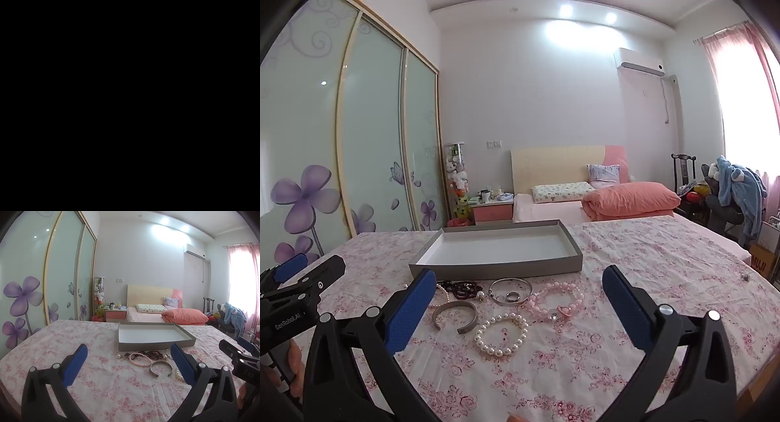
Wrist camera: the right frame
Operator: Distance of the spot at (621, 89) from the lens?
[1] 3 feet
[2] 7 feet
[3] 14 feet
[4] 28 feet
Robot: 2
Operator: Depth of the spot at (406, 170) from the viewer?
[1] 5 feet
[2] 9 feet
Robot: 1
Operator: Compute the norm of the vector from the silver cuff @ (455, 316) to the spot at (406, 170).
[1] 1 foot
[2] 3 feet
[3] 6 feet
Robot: 3
